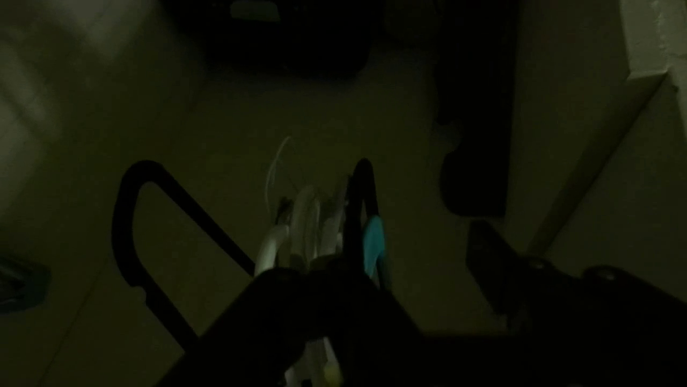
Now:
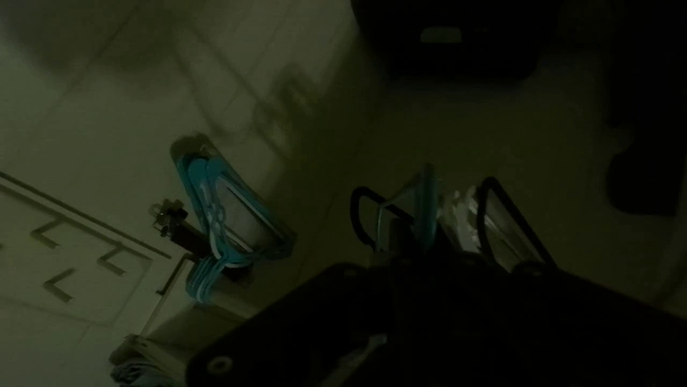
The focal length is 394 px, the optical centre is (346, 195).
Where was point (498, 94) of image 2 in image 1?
[331, 90]
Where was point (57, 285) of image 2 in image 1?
out of view
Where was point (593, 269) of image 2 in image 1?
[432, 280]
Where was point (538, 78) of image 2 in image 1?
[371, 74]
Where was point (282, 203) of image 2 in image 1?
[30, 227]
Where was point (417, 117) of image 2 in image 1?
[242, 114]
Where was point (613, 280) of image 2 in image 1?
[452, 290]
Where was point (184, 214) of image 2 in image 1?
out of view
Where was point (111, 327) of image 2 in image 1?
out of view
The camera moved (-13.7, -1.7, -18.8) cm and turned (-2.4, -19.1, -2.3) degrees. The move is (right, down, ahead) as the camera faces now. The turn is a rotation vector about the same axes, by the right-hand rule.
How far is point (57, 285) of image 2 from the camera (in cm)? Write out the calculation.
Match in image 1: out of view, so can't triangulate
Depth by eye ~ 61.6 cm
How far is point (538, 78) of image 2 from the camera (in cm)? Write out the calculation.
Match in image 1: (371, 74)
Lens distortion: small
Without the rotation = (371, 74) rotated by (2.4, 19.1, 2.3) degrees = (518, 48)
Shift in y = 48 - 78 = -30 px
Pixels from centre = 48 - 195 = -147 px
Depth = (focal length * move down - pixels from centre * move ahead) / shift = (394 * (-1.7) - (-147) * (-18.8)) / (-30) = (-669.8 - 2763.6) / (-30) = -3433.4 / (-30) = 114.4 cm
